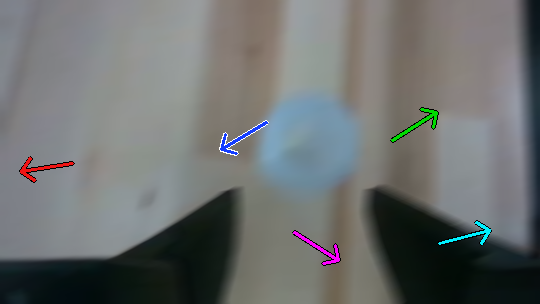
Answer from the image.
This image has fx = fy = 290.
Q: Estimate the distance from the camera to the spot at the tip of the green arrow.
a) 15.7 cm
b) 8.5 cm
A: a) 15.7 cm
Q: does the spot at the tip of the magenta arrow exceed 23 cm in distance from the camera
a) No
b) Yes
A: a) No
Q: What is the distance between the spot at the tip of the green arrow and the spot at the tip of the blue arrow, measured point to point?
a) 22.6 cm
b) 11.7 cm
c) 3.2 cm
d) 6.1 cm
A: b) 11.7 cm
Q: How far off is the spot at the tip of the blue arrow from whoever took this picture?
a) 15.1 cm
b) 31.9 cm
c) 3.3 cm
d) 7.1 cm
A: a) 15.1 cm
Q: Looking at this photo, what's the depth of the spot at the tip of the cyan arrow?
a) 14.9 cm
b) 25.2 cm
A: a) 14.9 cm
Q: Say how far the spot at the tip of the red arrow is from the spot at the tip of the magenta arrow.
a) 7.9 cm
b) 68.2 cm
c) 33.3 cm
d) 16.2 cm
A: d) 16.2 cm
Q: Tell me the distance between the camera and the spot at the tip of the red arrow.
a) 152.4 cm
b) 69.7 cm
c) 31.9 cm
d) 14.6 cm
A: d) 14.6 cm
